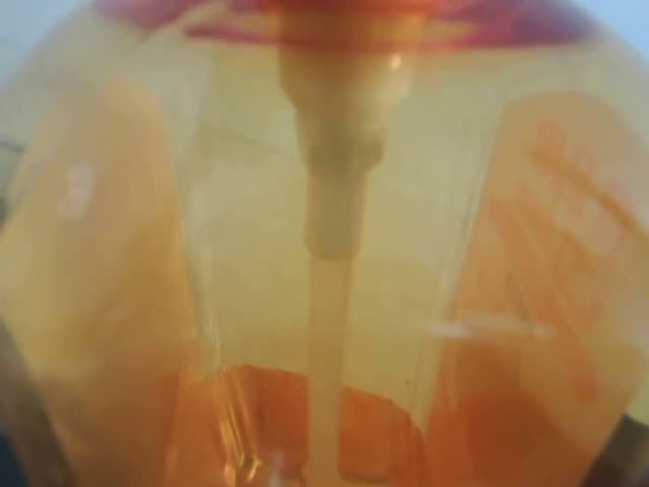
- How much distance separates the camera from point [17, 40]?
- Depth: 17.7 inches.
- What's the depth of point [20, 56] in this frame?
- 17.8 inches or so.
